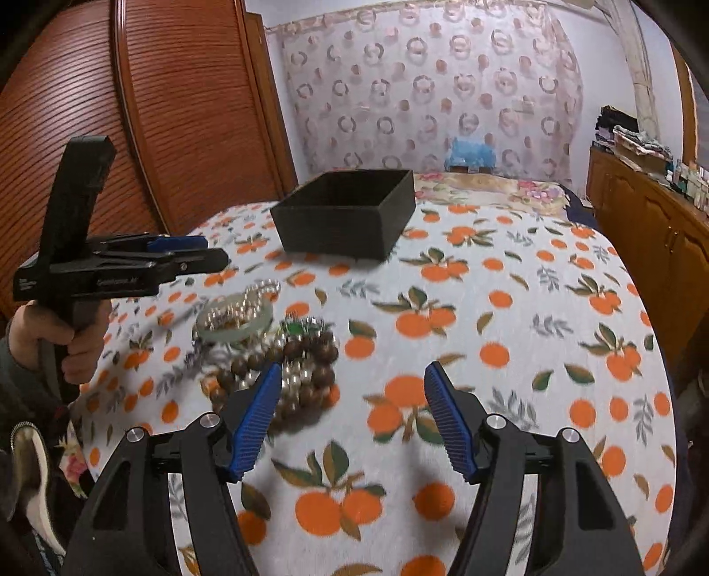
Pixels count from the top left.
[request] From the camera, how far is the point at (393, 87) in cm?
[reply] 156.6
[request] From the camera, how far is the point at (435, 199) in cm?
[reply] 109.7
[request] From the camera, how far is the point at (256, 309) in cm?
[reply] 22.3
[request] From the camera, how far is the point at (385, 483) in cm?
[reply] 11.8
[request] From the camera, how far is the point at (393, 65) in cm?
[reply] 144.3
[request] From the camera, how far is the point at (269, 152) in cm?
[reply] 125.5
